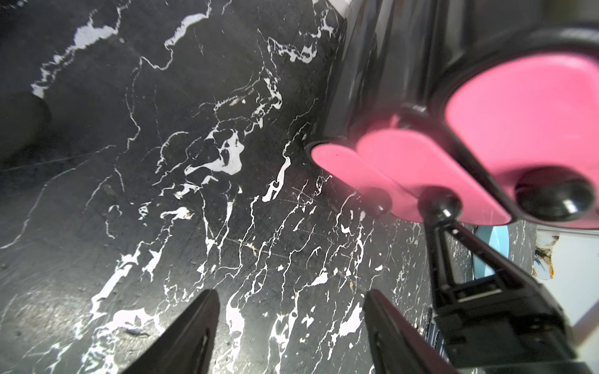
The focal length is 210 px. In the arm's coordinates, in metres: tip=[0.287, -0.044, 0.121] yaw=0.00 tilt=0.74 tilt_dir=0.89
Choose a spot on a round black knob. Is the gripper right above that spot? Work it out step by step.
Round black knob: pixel (440, 203)
Going straight down, the gripper lands at: (231, 251)
Offset right in the picture ~ 0.153 m
Offset up in the picture ~ 0.041 m
Picture right, in the arm's axes = (cos(yaw), sin(yaw)) = (cos(0.00), sin(0.00)) = (1.000, 0.000)
Picture up, in the arm's axes = (-sin(yaw), cos(yaw)) = (0.000, 1.000)
Move = offset right * picture right + offset up * picture up = 0.153 * (1.000, 0.000) + 0.041 * (0.000, 1.000) = (0.153, 0.041) m
Goal = tip + move = (0.287, -0.044) + (0.153, 0.041) = (0.440, -0.003) m
Length of the move = sqrt(0.153**2 + 0.041**2) = 0.158 m
Lined up (within 0.02 m)? 0.158 >= 0.02, so no
